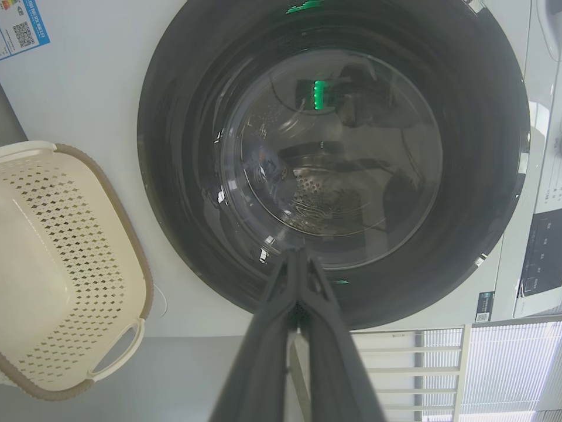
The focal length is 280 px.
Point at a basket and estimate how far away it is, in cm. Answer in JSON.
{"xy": [41, 282], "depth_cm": 41.2}
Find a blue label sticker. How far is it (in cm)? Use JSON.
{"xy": [7, 19], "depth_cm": 33.3}
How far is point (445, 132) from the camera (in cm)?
33.0
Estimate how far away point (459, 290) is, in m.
0.423
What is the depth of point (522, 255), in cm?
39.4
